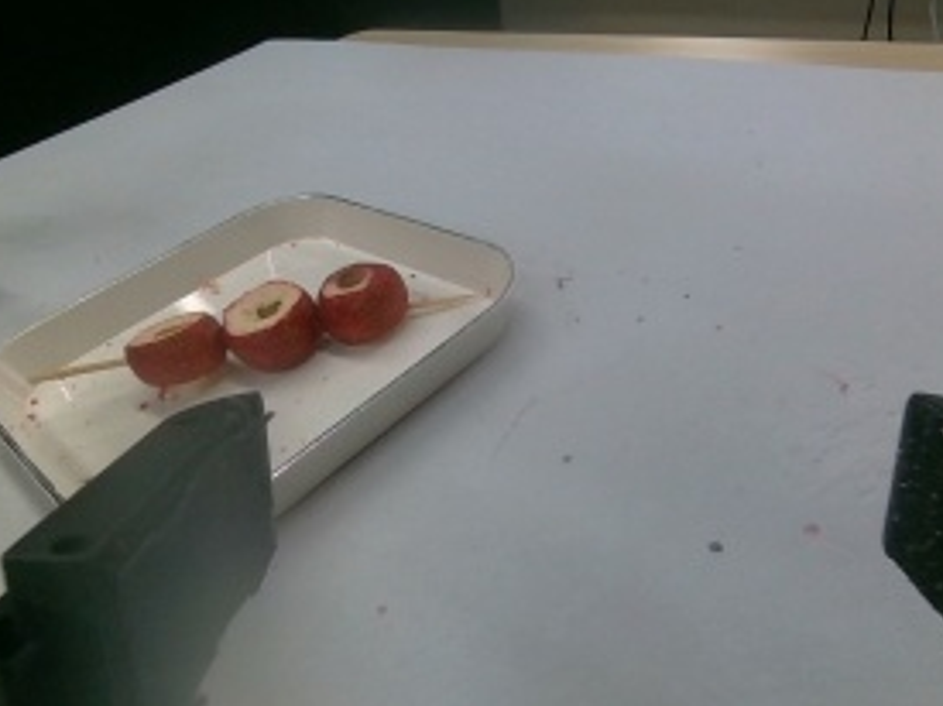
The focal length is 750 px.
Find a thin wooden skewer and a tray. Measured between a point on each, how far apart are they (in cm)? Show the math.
Thin wooden skewer: at (437, 303), depth ≈ 26.5 cm
Tray: at (70, 423), depth ≈ 25.0 cm
Difference across the image ≈ 13.0 cm
Depth difference = 26.5 - 25.0 = 1.5 cm
Straight-line distance = sqrt(difference across the image^2 + depth difference^2) = sqrt(13.0^2 + 1.5^2) = 13.1 cm
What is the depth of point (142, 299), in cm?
29.6
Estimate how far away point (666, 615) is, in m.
0.160
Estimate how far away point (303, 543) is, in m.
0.194
